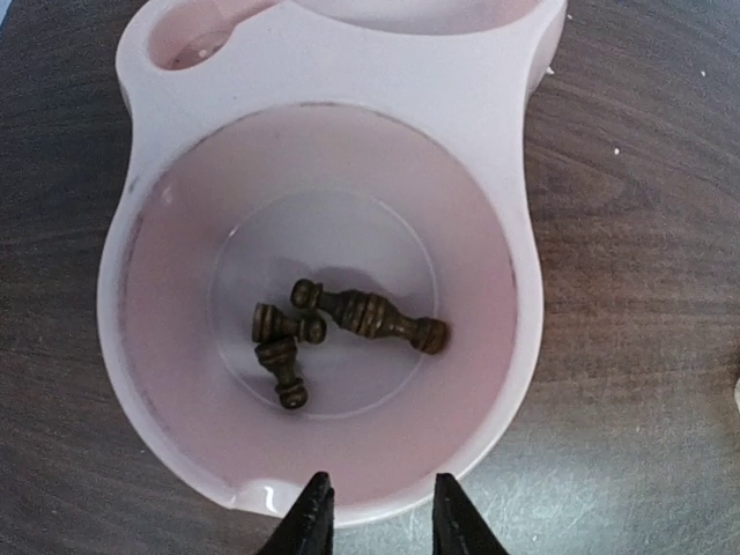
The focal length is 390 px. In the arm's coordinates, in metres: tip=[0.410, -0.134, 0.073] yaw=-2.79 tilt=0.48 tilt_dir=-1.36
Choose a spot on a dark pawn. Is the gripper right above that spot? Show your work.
Dark pawn: pixel (271, 324)
Going straight down, the gripper lands at: (378, 452)
Gap right in the image: about -0.039 m
Gap up in the image: about 0.043 m
Image right, in the arm's axes = (cos(yaw), sin(yaw)) = (cos(-2.79), sin(-2.79)) = (-0.939, -0.344)
Image up, in the arm's axes = (-sin(yaw), cos(yaw)) = (0.344, -0.939)
Move = gap right * image right + gap up * image up = -0.039 * (-0.939, -0.344) + 0.043 * (0.344, -0.939) = (0.051, -0.027) m
New position = tip + move = (0.410, -0.134) + (0.051, -0.027) = (0.461, -0.161) m
Length of the move = sqrt(0.051^2 + (-0.027)^2) = 0.058 m
Lined up (within 0.02 m)? 0.058 >= 0.02, so no
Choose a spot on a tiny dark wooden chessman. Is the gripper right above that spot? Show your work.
Tiny dark wooden chessman: pixel (365, 315)
Going straight down, the gripper lands at: (378, 452)
Gap right in the image: about -0.003 m
Gap up in the image: about 0.046 m
Image right, in the arm's axes = (cos(yaw), sin(yaw)) = (cos(-2.79), sin(-2.79)) = (-0.939, -0.344)
Image up, in the arm's axes = (-sin(yaw), cos(yaw)) = (0.344, -0.939)
Move = gap right * image right + gap up * image up = -0.003 * (-0.939, -0.344) + 0.046 * (0.344, -0.939) = (0.019, -0.042) m
New position = tip + move = (0.410, -0.134) + (0.019, -0.042) = (0.429, -0.176) m
Length of the move = sqrt(0.019^2 + (-0.042)^2) = 0.046 m
Lined up (within 0.02 m)? 0.046 >= 0.02, so no
